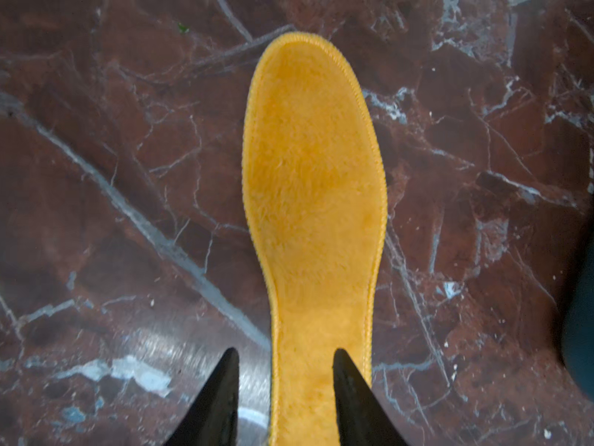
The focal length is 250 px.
Depth comparison between the spot at pixel (x=422, y=387) and the spot at pixel (x=146, y=173): which is farther?
The farther one is the spot at pixel (x=422, y=387).

How far back from the lens is the spot at pixel (x=567, y=132)?
Close to 6.6 inches.

Judging from the image, how far is the spot at pixel (x=146, y=173) from the spot at pixel (x=557, y=267)?
Around 10.2 inches, point to point.

The spot at pixel (x=461, y=238) further away than the spot at pixel (x=347, y=397)?
yes

Need depth of the spot at pixel (x=578, y=339) from the camera.
Around 6.1 inches.

Please tell me the depth of the spot at pixel (x=557, y=267) as seen from the camera.
6.8 inches, roughly.

